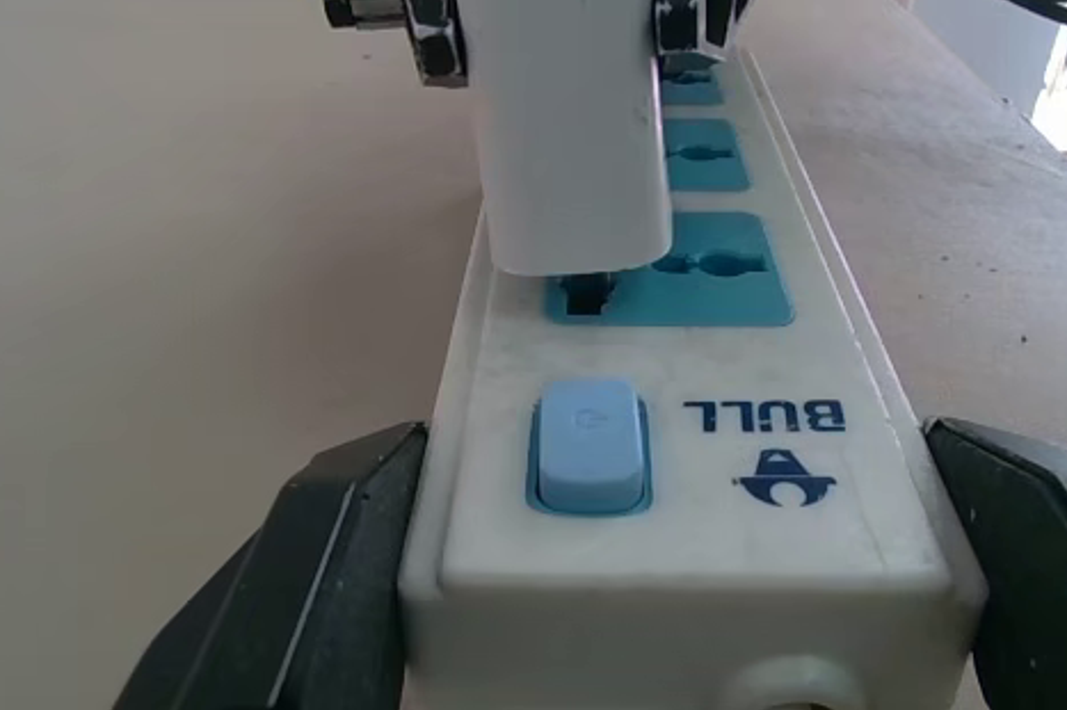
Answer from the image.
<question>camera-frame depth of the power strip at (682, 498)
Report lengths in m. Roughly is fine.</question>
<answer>About 0.09 metres.</answer>
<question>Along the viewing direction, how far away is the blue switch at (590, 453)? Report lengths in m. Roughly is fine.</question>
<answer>About 0.09 metres.</answer>
